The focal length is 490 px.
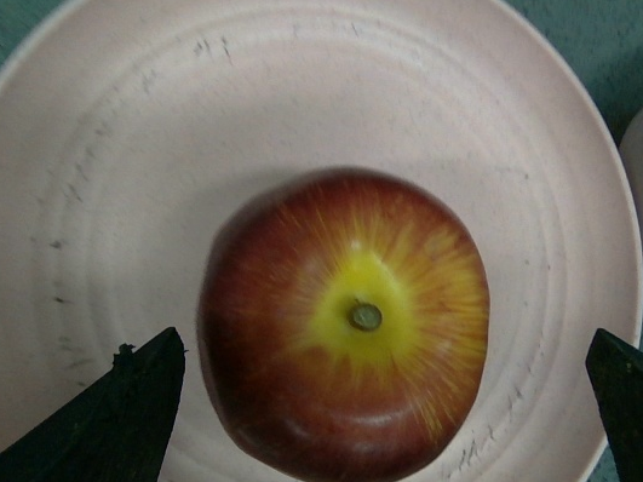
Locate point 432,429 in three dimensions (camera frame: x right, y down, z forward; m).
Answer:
(0.023, 0.040, 0.100)

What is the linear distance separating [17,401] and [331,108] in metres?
0.142

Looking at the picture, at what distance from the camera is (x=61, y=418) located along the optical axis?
73 mm

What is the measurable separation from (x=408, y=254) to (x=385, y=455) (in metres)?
0.043

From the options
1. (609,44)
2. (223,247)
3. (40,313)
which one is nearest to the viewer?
(223,247)

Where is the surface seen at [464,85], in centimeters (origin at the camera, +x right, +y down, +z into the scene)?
(5.7, -6.1, 19.2)

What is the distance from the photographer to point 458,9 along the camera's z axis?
0.599ft

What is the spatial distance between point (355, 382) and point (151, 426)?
0.040m

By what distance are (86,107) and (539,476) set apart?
200 millimetres

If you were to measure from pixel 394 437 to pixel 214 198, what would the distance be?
0.109 m

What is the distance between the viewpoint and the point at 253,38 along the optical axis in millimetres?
181

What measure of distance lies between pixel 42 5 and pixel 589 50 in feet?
0.760

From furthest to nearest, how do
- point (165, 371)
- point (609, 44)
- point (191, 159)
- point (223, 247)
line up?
point (609, 44)
point (191, 159)
point (223, 247)
point (165, 371)

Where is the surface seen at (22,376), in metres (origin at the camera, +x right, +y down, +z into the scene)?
(-0.089, 0.040, 0.144)

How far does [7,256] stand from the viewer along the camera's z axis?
0.149 metres

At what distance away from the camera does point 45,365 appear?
150 millimetres

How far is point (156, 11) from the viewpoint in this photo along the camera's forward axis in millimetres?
166

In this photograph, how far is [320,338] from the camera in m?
0.101

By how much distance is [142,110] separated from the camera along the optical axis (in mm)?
171

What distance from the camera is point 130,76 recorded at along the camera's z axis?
16.9cm

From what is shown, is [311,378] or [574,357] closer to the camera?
[311,378]

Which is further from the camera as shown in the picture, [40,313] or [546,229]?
[546,229]

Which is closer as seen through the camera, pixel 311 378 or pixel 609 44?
pixel 311 378
